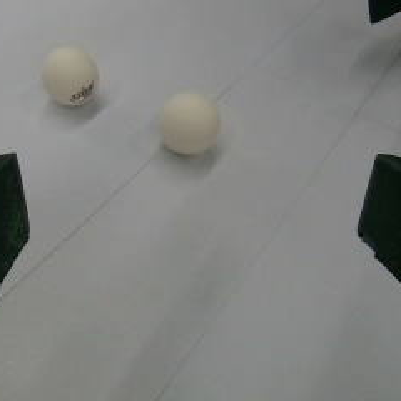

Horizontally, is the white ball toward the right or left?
Left.
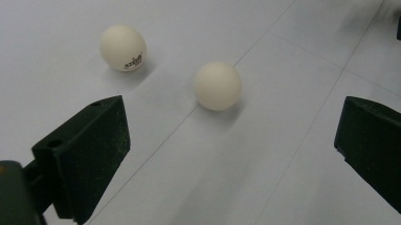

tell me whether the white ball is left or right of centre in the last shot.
Left.
